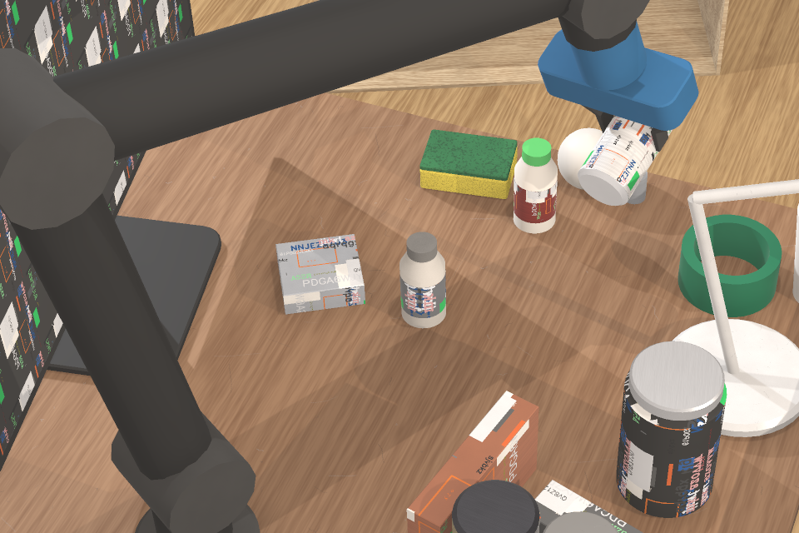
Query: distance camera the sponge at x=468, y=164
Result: 1.90 m
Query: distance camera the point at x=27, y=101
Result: 1.14 m
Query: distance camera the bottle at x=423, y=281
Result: 1.74 m
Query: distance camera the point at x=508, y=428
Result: 1.57 m
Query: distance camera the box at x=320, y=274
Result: 1.80 m
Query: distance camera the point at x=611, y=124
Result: 1.64 m
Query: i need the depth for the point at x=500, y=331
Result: 1.78 m
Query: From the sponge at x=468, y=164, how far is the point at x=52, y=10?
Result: 0.54 m
